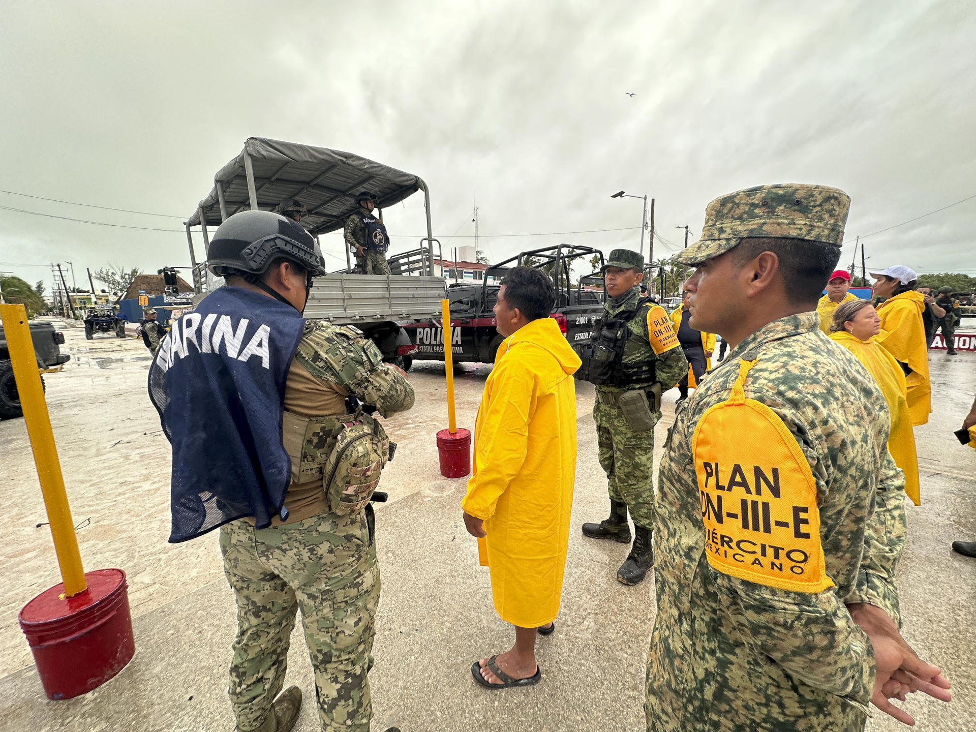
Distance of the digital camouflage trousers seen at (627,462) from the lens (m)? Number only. 2.209
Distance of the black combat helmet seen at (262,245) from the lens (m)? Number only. 1.257
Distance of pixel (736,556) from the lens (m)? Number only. 0.845
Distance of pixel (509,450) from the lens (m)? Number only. 1.434
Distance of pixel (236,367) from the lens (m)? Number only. 1.158
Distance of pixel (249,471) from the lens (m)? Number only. 1.183
